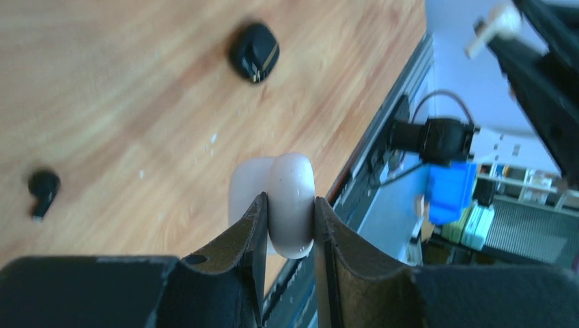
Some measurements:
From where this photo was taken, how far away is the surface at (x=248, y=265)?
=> That's 73 mm.
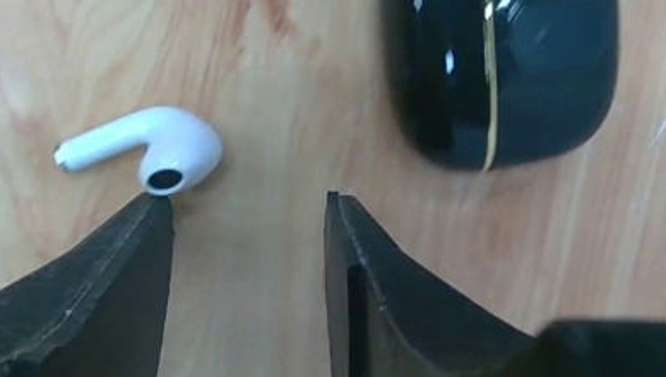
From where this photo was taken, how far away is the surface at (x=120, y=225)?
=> That's 123 mm.
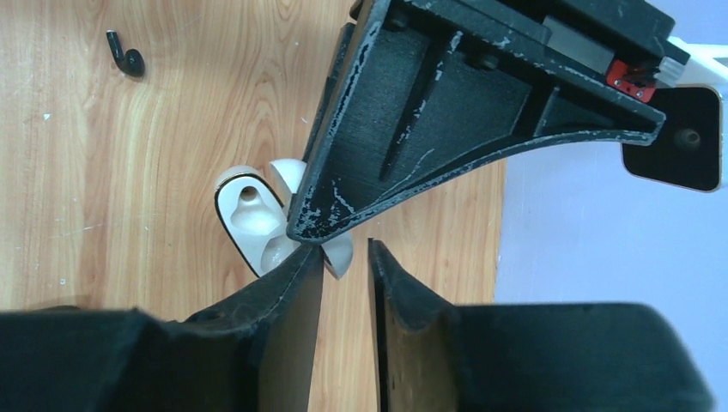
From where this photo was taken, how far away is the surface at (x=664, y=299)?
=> That's 341 mm.
